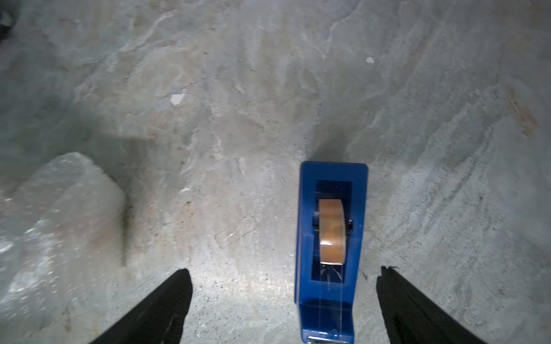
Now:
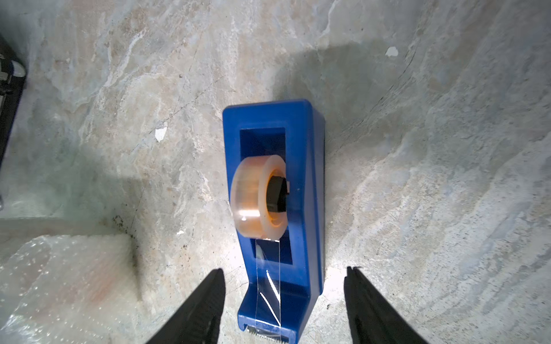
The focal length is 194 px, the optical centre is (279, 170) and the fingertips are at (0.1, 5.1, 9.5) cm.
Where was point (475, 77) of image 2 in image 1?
[416, 82]
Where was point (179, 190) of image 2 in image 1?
[190, 150]
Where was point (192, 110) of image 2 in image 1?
[213, 81]
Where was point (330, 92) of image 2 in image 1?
[329, 80]
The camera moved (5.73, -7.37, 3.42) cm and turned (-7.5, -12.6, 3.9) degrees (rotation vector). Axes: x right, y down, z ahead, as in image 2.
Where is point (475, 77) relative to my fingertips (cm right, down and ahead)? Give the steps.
Same point in image 1: (416, 82)
Lens distortion: small
With the camera's turn undone = (416, 82) rotated by (7.5, 12.6, -3.9) degrees = (501, 10)
Shift in y = 10 - 77 = -67 px
Pixels from centre = 10 - 170 = -160 px
Depth = (focal length * move down - pixels from centre * move ahead) / shift = (194 * (-7.37) - (-160) * 3.42) / (-67) = (-1429.78 - (-547.2)) / (-67) = -882.58 / (-67) = 13.2 cm
Right of the camera ≈ 13.4 cm
Down from the camera ≈ -5.9 cm
Offset = (right, down, depth) - fingertips = (13.4, -5.9, 13.2) - (0.1, 5.1, 9.5) = (13.3, -11.0, 3.7) cm
Would the fingertips close on that exact spot? no
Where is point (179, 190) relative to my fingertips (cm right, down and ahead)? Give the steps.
Same point in image 1: (190, 150)
Lens distortion: small
With the camera's turn undone = (190, 150) rotated by (7.5, 12.6, -3.9) degrees = (235, 131)
Shift in y = 131 - 190 = -59 px
Pixels from centre = 131 - 170 = -39 px
Depth = (focal length * move down - pixels from centre * move ahead) / shift = (194 * (-7.37) - (-39) * 3.42) / (-59) = (-1429.78 - (-133.38)) / (-59) = -1296.4 / (-59) = 22.0 cm
Right of the camera = (x - centre x) * depth / focal length = (179 - 279) * 22.0 / 194 = -11.3 cm
Down from the camera = (y - centre y) * depth / focal length = (190 - 170) * 22.0 / 194 = 2.3 cm
Offset = (right, down, depth) - fingertips = (-11.3, 2.3, 22.0) - (0.1, 5.1, 9.5) = (-11.4, -2.8, 12.5) cm
Would the fingertips close on that exact spot? no
